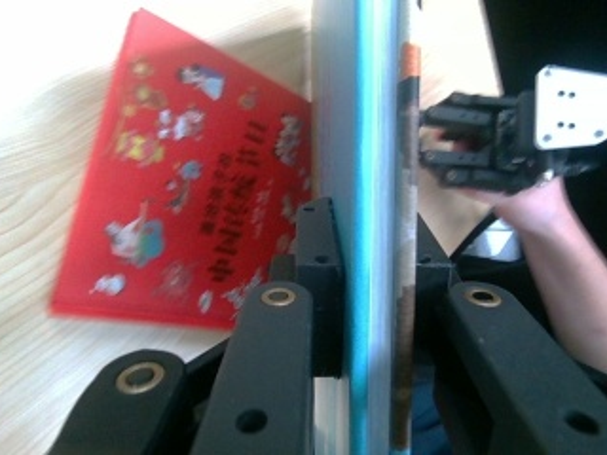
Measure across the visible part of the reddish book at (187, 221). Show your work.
Real size: about 17.3 cm
Opposite edges: (159, 321), (233, 58)
Size in pixels = sqrt((233 - 159)^2 + (321 - 58)^2) = 273 px
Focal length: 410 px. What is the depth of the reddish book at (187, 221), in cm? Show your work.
Depth = focal length * real size / size in pixels = 410 * 17.3 / 273 = 26.0 cm
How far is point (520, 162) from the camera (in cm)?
30.8
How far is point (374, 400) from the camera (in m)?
0.071
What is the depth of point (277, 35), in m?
0.300
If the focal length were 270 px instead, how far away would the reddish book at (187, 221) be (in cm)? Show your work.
Depth = focal length * real size / size in pixels = 270 * 17.3 / 273 = 17.1 cm
